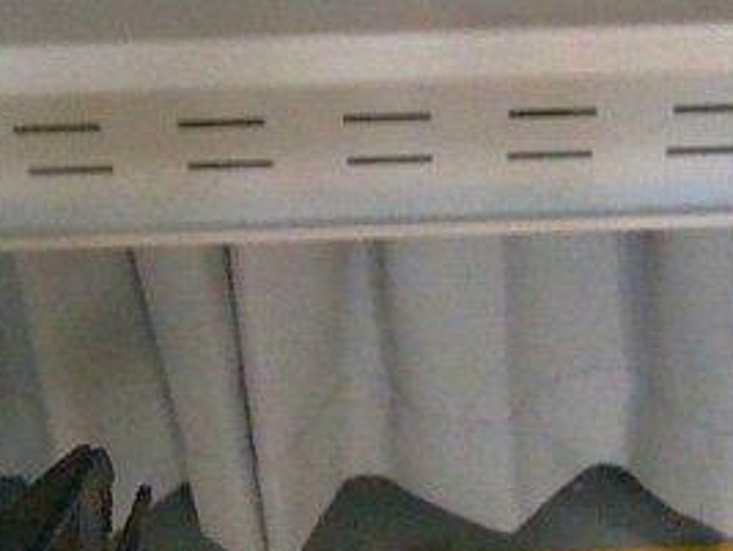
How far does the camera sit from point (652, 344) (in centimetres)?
73.4

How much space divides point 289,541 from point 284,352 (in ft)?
0.475

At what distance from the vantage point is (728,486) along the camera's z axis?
67.5cm

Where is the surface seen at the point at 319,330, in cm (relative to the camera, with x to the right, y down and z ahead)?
(-2.9, 3.5, 71.1)

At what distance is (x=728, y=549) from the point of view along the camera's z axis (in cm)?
77.0

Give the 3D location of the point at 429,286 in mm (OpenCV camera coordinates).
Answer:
(41, 6, 707)

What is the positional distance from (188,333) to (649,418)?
0.984ft

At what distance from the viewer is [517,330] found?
2.454 feet

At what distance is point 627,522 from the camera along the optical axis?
2.563ft

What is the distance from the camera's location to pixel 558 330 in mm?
747

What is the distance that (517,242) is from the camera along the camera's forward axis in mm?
730

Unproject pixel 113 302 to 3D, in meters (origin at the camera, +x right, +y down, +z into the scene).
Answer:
(-0.162, 0.017, 0.715)

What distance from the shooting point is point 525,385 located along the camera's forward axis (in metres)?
0.729

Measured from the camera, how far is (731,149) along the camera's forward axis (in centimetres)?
54.6
